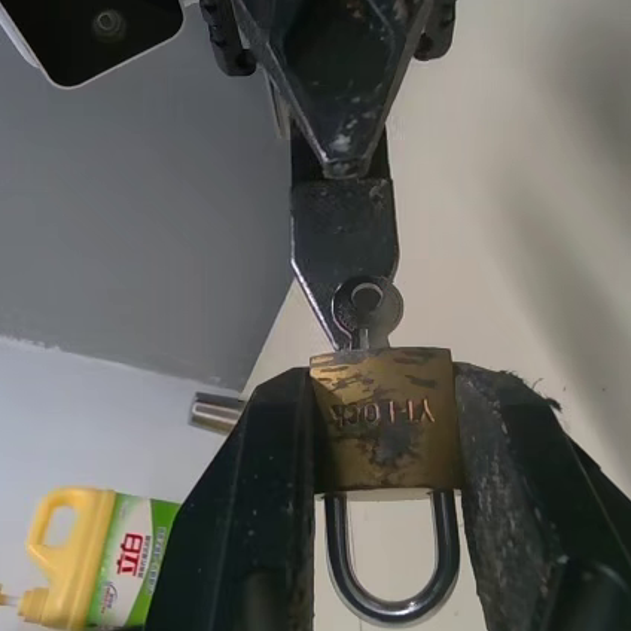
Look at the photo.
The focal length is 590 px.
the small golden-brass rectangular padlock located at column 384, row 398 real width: 0.020 meters
